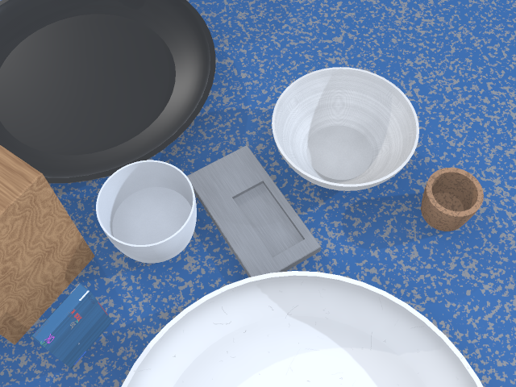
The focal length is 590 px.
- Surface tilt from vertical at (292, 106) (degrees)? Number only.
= 31
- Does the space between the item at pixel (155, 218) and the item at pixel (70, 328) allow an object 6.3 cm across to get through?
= No.
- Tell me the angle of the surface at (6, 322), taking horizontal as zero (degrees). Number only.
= 90
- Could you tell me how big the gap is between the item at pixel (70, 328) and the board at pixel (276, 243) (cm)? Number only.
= 9.6
